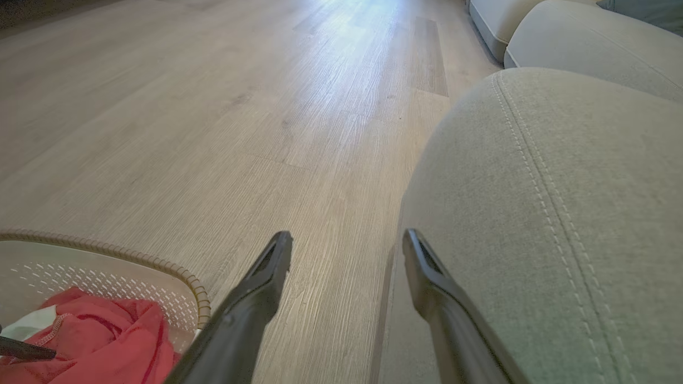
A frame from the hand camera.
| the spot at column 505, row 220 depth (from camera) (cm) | 15.8 |
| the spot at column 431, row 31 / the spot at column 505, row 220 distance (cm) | 187.3 |
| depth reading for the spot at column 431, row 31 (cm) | 167.6 |
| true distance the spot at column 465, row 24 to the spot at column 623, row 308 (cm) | 240.1 |
